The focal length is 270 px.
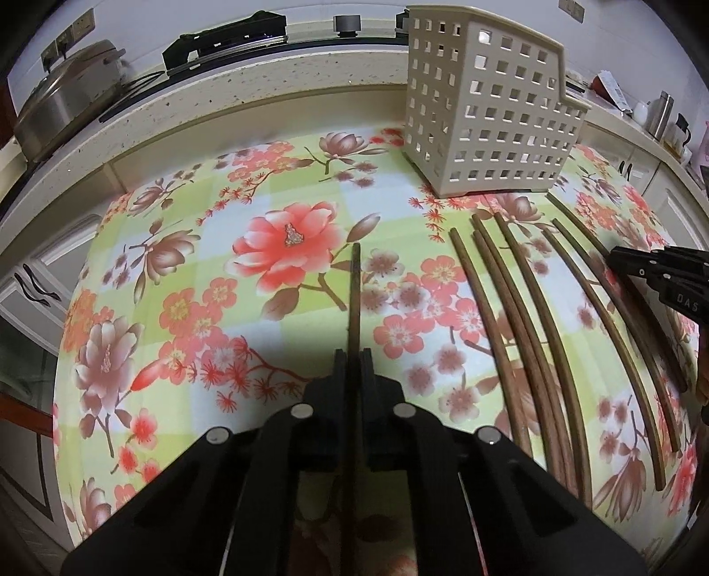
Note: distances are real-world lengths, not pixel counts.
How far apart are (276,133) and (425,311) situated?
0.25 meters

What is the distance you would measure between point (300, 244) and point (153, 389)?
0.13 m

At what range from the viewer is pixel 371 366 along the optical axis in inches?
4.09

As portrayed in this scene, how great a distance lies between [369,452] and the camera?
66mm

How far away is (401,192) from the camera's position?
202 millimetres

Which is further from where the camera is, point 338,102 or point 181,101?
point 338,102

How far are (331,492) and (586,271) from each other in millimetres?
232

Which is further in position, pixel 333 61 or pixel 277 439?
pixel 333 61

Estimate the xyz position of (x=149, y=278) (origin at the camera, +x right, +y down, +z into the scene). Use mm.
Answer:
(-154, -10, 164)

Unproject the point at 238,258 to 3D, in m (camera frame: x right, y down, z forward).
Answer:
(-0.077, -0.023, 0.170)

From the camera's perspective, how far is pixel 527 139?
0.505 ft

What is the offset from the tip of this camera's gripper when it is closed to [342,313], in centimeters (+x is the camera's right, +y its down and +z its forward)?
(-0.6, -2.3, 1.6)

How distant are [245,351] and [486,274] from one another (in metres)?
0.15

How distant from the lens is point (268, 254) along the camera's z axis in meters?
0.17

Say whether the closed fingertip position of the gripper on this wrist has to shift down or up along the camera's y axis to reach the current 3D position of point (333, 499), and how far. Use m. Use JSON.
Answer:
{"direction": "down", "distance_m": 0.057}

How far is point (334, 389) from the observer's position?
0.302 feet

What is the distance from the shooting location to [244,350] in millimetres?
136

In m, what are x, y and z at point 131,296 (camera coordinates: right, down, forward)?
(-0.167, 0.003, 0.156)

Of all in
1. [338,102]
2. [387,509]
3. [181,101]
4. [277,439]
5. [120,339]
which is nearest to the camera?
[277,439]

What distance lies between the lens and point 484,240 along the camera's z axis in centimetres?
17.0

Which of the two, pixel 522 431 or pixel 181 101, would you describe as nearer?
pixel 522 431

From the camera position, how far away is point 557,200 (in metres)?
0.20

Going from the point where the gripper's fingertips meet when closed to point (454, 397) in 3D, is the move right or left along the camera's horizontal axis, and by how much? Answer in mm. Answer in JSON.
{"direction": "right", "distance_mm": 50}

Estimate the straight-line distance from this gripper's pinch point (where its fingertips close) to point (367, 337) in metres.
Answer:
0.02

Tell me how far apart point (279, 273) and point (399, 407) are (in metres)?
0.11

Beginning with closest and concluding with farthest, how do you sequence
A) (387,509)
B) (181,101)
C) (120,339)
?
(387,509), (120,339), (181,101)

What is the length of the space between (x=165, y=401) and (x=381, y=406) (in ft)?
0.40
